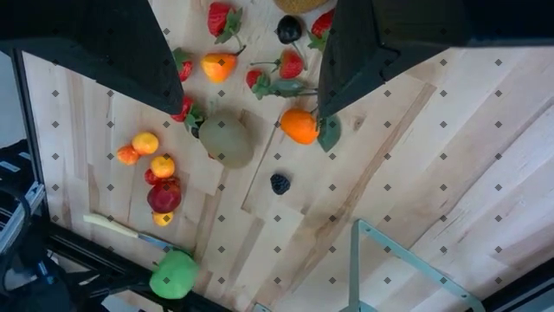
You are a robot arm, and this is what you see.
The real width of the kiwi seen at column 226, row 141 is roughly 7.3 centimeters.
